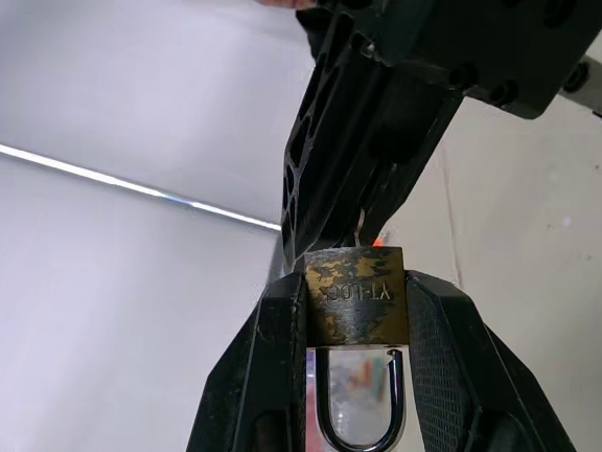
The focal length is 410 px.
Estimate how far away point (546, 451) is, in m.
0.054
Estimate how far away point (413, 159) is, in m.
0.100
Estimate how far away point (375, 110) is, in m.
0.092
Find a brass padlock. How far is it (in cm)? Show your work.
Location: (354, 297)
Opposite edges: (353, 247), (358, 344)
Apparent size = √((358 - 353)² + (344 - 247)²) = 97 px
Physical size ≈ 2.3 cm
Depth = focal length × physical size / apparent size = 410 × 2.3 / 97 = 9.7 cm
